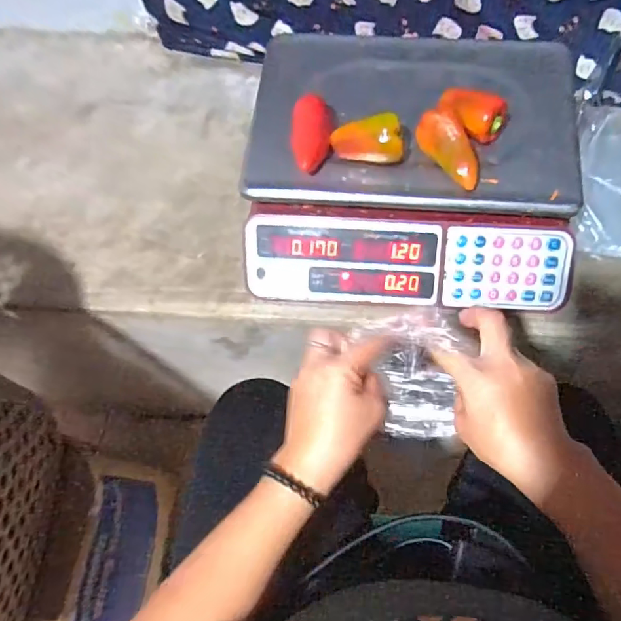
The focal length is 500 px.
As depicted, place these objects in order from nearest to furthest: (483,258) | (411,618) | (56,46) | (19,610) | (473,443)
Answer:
1. (411,618)
2. (473,443)
3. (483,258)
4. (19,610)
5. (56,46)

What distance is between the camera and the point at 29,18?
91.9cm

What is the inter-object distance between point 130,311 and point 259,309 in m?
0.153

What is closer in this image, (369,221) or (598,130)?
(369,221)

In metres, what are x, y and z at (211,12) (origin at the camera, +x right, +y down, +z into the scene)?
(-0.115, -0.372, 0.726)

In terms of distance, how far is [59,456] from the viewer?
700 millimetres

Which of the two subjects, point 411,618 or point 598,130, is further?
point 598,130

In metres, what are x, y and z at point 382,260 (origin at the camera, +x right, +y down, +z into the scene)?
(0.082, -0.050, 0.541)

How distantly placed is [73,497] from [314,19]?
2.317ft

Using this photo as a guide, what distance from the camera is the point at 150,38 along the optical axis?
81.0 cm

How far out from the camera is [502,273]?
0.512 metres

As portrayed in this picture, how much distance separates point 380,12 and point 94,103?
393 millimetres

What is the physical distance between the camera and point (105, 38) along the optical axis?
2.682 ft

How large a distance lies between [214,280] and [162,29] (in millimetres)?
380

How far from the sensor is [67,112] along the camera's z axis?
76.1cm

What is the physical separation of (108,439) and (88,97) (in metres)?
0.498

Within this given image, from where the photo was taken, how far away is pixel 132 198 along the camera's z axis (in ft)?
2.195

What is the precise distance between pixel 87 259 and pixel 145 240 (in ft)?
0.226

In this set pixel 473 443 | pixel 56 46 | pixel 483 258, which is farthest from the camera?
pixel 56 46

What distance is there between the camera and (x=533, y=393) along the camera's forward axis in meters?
0.326

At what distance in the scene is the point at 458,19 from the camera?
2.193 feet

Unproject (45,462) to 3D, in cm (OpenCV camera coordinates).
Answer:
(-32.1, 19.5, 65.9)

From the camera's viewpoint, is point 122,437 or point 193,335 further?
point 122,437
